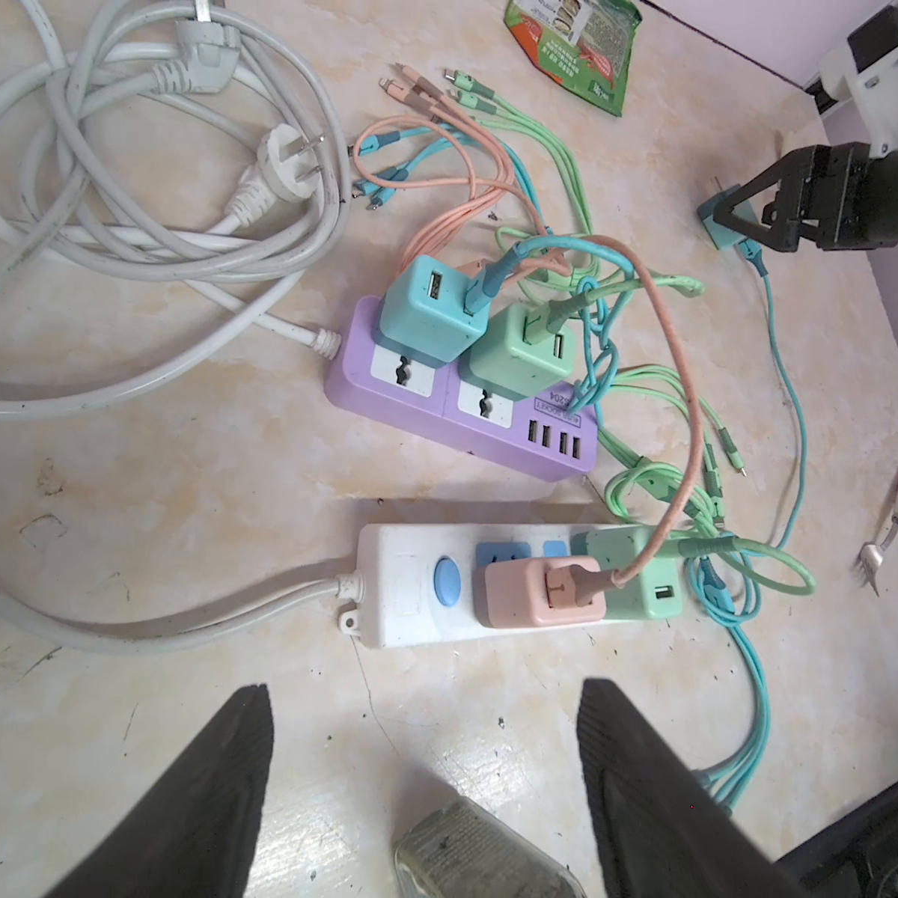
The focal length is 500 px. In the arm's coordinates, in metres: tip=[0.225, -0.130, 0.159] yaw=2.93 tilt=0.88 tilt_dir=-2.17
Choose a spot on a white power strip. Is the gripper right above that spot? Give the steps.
White power strip: pixel (394, 582)
Where the gripper would land: (277, 655)
Gap right in the image: about 0.044 m
Gap up in the image: about 0.029 m
Image right, in the arm's axes = (cos(yaw), sin(yaw)) = (cos(2.93), sin(2.93)) = (-0.978, 0.210)
Image up, in the arm's axes = (-sin(yaw), cos(yaw)) = (-0.210, -0.978)
Move = gap right * image right + gap up * image up = 0.044 * (-0.978, 0.210) + 0.029 * (-0.210, -0.978) = (-0.049, -0.019) m
Target = tip + move = (0.225, -0.130) + (-0.049, -0.019) = (0.176, -0.149) m
Length of the move = sqrt((-0.049)^2 + (-0.019)^2) = 0.053 m
Lined up (within 0.02 m)? 0.053 >= 0.02, so no
